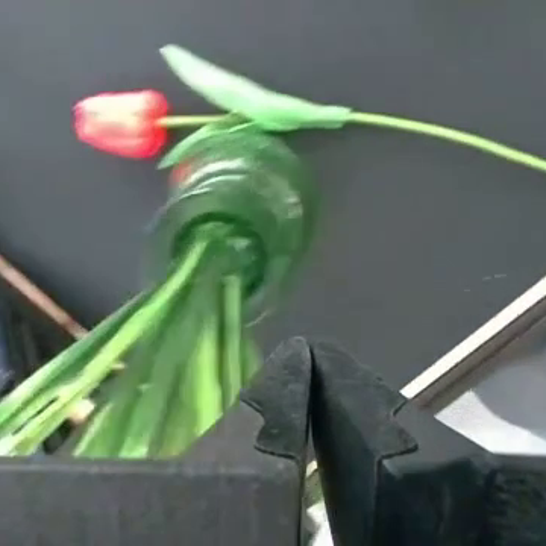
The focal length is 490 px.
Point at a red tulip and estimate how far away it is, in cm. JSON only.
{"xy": [117, 116], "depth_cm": 24.4}
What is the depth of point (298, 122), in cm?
25.8
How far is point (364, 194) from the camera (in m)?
0.276
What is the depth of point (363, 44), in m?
0.250
